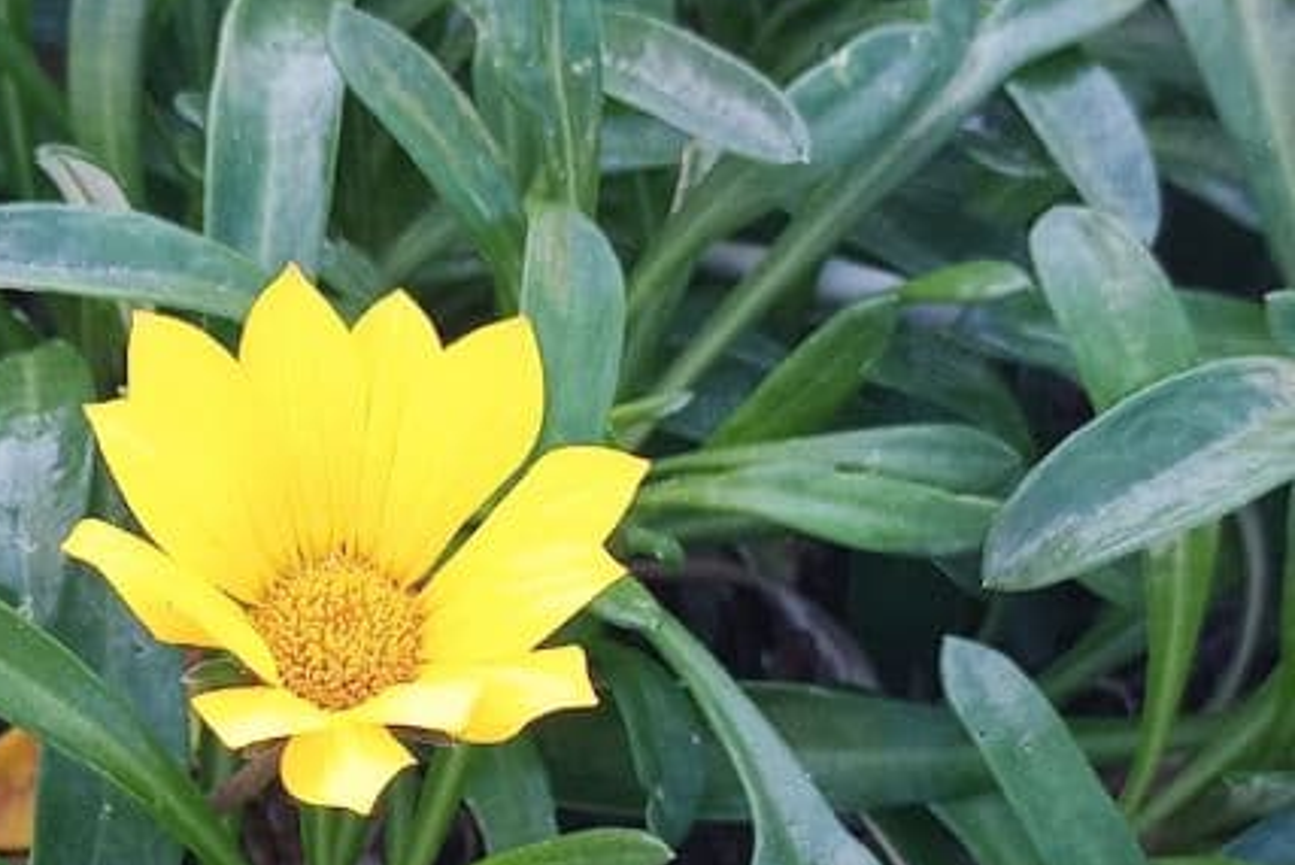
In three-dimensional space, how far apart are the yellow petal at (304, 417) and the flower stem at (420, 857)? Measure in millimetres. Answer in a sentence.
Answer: Measured in 3D, the distance from the yellow petal at (304, 417) to the flower stem at (420, 857) is 54 millimetres.
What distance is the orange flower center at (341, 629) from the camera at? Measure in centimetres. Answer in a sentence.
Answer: The orange flower center at (341, 629) is at a depth of 41.4 centimetres.
